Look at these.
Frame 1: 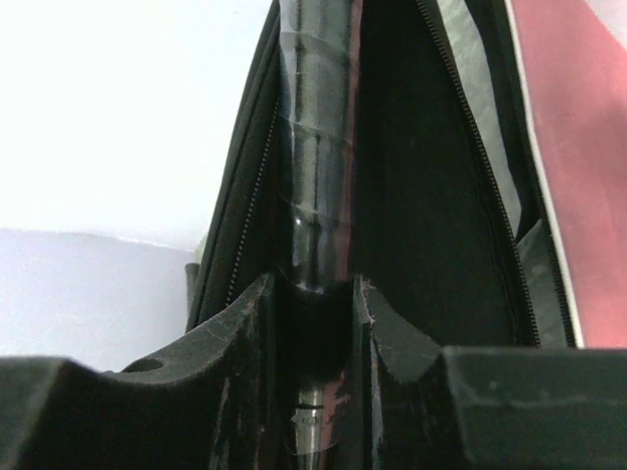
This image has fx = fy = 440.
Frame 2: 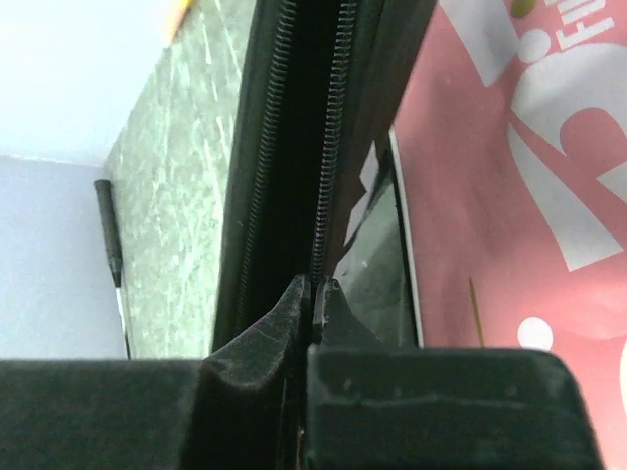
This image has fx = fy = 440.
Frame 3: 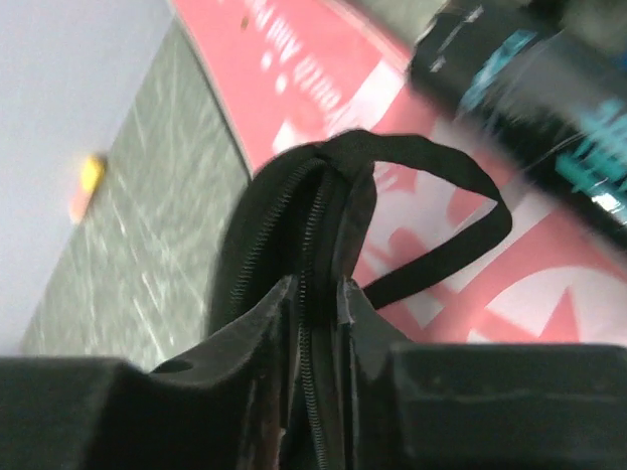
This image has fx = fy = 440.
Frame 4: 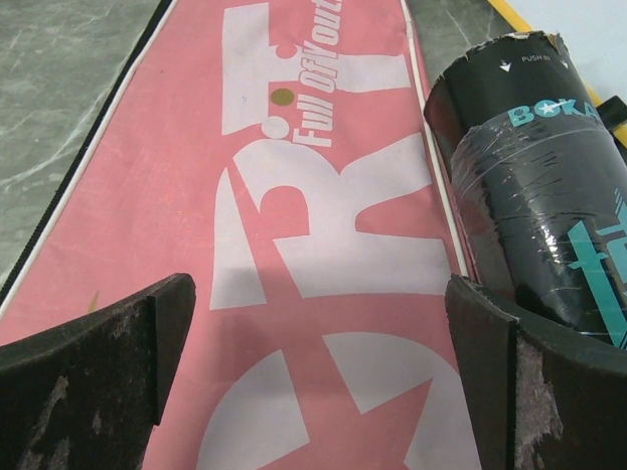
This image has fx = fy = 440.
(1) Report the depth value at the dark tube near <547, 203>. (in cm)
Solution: approx. 14.1cm
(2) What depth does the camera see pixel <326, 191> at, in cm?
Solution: approx. 19.0cm
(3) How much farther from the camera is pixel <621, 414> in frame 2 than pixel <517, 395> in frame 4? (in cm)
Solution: 6.0cm
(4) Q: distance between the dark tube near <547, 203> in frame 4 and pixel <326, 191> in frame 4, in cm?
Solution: approx. 8.8cm
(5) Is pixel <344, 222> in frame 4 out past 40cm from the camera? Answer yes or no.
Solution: no
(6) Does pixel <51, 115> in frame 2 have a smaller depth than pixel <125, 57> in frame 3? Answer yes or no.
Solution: no
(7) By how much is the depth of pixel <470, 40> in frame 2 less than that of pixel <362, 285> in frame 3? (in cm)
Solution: 9.1cm
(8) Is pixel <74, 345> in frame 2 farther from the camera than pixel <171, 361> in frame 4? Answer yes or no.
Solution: yes
